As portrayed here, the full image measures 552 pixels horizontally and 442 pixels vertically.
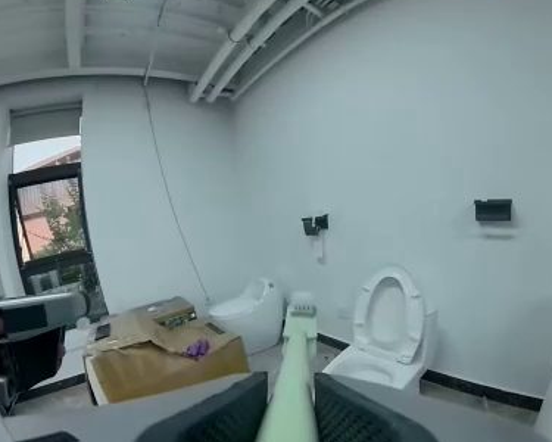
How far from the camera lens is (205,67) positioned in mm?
2157

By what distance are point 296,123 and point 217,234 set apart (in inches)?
53.23

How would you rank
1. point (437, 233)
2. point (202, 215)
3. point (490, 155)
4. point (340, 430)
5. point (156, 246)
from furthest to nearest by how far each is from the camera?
1. point (202, 215)
2. point (156, 246)
3. point (437, 233)
4. point (490, 155)
5. point (340, 430)

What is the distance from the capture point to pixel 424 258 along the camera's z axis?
1.085 metres

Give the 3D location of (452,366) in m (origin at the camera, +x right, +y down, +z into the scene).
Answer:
(1.040, 0.809, 0.890)

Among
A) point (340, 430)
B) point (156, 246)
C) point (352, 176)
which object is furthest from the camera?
point (156, 246)

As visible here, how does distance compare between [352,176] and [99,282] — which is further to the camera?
[99,282]

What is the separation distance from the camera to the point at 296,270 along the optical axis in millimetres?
1947

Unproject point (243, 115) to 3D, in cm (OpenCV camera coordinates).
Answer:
(-36.2, -116.9, 243.0)

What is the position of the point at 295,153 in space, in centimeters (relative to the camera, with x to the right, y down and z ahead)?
(15.3, -55.9, 185.3)

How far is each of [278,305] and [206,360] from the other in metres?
0.921

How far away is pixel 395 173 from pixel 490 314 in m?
0.946

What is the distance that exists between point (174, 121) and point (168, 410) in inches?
104.19

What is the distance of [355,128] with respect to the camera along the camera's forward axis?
4.597 feet

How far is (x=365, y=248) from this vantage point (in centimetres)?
139.6

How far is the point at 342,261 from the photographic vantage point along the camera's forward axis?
1.552 meters

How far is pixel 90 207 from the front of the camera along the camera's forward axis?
1.684 meters

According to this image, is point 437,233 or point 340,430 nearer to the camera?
point 340,430

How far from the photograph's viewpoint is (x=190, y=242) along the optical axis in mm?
2190

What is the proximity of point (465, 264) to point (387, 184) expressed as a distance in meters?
0.630

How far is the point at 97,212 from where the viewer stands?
5.628 feet

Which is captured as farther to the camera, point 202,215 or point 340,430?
point 202,215

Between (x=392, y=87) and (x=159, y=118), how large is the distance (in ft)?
6.879
